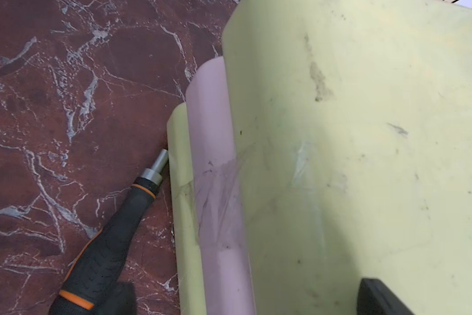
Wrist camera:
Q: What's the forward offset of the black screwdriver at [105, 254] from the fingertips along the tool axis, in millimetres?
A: 107 millimetres.
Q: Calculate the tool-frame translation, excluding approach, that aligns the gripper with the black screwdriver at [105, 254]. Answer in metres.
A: Left 0.111 metres and down 0.108 metres.
